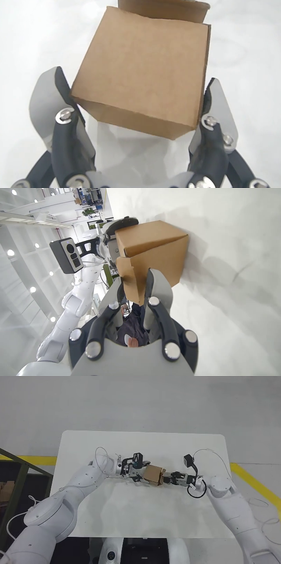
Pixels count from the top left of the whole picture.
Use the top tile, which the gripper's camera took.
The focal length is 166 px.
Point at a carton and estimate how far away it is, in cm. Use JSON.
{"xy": [145, 71], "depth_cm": 10.4}
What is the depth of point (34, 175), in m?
0.075
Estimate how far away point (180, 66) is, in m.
0.107
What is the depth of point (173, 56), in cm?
11.1
